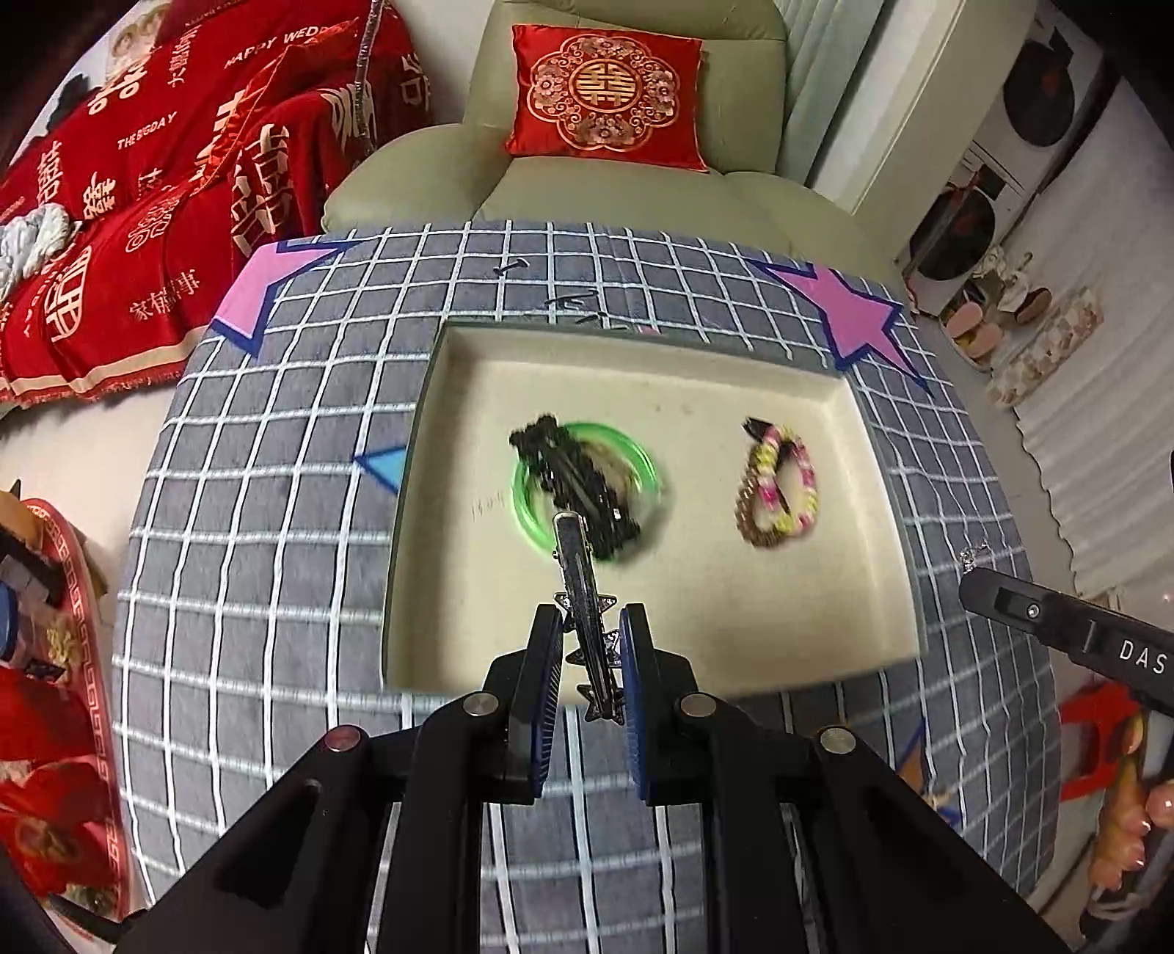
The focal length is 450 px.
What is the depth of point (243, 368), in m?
0.252
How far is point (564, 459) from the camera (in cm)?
22.7
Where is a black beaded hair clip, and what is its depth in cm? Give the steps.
Pixel: (552, 455)
Endpoints: (531, 424), (619, 548)
Size in pixels = √((619 − 531)² + (548 − 424)²) = 152 px
True size ≈ 8.1 cm
Distance from the camera = focal length × true size ÷ size in pixels = 450 × 8.1 ÷ 152 = 24.0 cm
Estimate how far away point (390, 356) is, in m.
0.276
